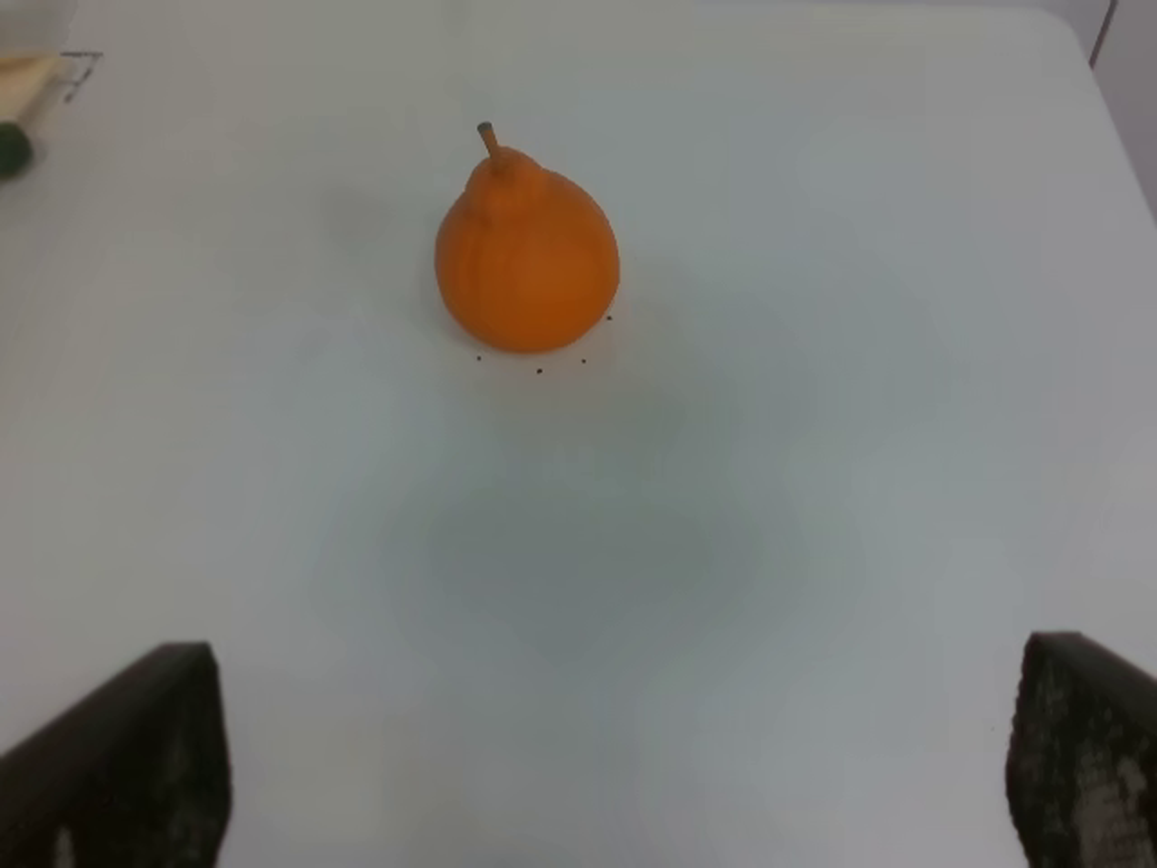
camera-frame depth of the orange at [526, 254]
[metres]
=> It's 0.453 metres away.
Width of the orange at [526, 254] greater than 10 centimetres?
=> No
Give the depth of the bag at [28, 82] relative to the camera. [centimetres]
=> I'd say 59.6 centimetres.
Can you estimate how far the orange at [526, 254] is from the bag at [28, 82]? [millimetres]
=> Best guess: 330 millimetres.
